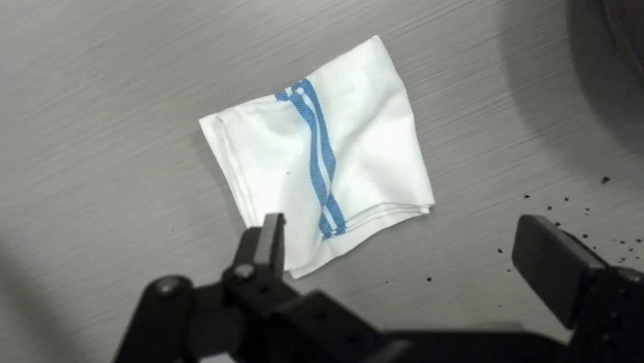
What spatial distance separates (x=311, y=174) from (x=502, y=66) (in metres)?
0.174

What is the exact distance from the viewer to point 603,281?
117mm

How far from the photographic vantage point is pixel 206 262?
0.404 metres

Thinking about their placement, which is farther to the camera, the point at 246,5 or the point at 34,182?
the point at 34,182

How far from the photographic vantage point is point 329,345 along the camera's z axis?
8.2 centimetres

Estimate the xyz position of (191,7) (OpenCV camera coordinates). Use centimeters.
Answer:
(-10.3, -13.8, 33.4)

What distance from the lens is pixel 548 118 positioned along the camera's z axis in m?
0.342

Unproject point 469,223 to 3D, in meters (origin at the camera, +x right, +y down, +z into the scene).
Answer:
(0.130, 0.037, 0.373)

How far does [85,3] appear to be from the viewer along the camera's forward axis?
0.338 meters

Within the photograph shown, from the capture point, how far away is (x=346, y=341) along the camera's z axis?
8.3 centimetres

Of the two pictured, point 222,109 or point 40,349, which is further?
point 40,349

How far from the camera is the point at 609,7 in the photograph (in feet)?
0.996

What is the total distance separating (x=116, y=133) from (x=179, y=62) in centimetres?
8.7

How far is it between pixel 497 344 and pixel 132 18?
35.3cm

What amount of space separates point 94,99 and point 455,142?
1.012 ft

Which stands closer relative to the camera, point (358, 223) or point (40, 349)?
point (358, 223)

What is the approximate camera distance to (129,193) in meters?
0.388

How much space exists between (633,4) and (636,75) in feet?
0.166

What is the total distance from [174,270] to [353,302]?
0.176 m

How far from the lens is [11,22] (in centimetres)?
34.6

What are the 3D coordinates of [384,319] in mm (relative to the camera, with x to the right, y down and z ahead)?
(60, 134, 408)
